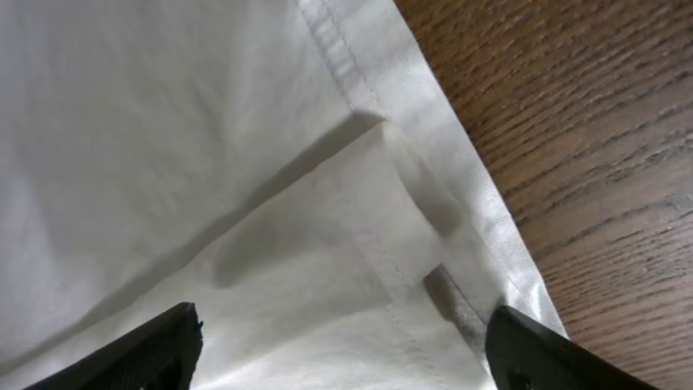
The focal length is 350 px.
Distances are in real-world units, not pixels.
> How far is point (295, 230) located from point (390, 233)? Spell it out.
Three centimetres.
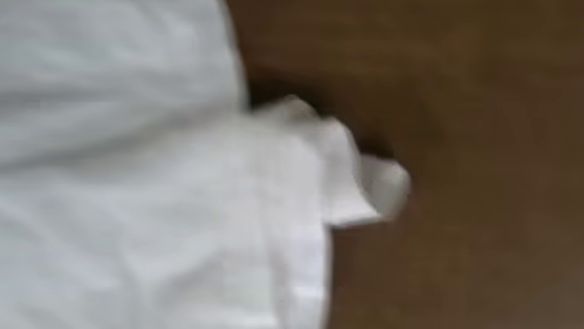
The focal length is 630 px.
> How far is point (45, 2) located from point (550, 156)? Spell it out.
Twenty centimetres.
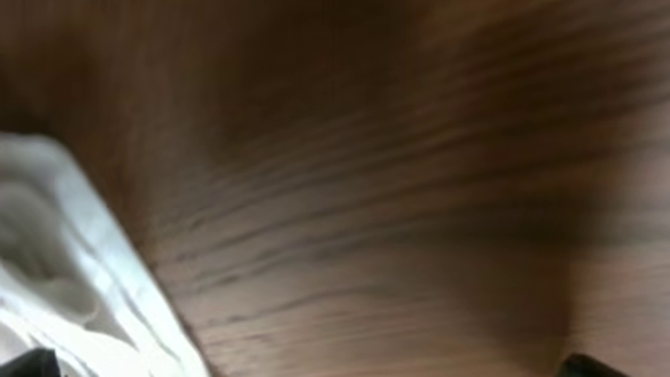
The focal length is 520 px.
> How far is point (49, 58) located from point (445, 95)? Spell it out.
Eight centimetres.
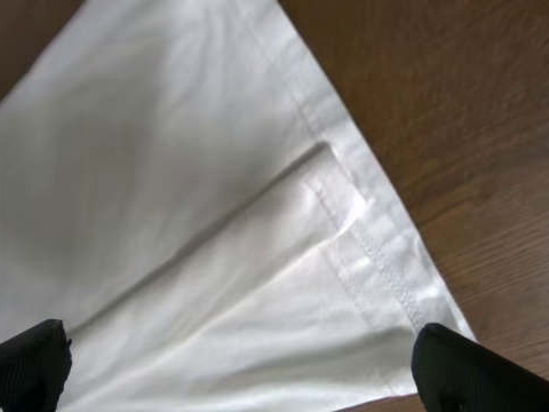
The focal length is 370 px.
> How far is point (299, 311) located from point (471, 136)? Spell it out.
Twelve centimetres.
